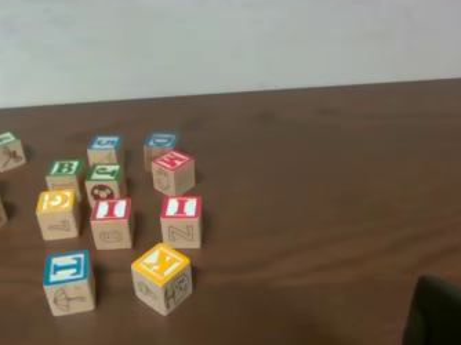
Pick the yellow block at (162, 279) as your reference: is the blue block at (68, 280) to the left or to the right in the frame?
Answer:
left
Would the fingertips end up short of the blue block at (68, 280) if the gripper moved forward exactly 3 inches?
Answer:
yes
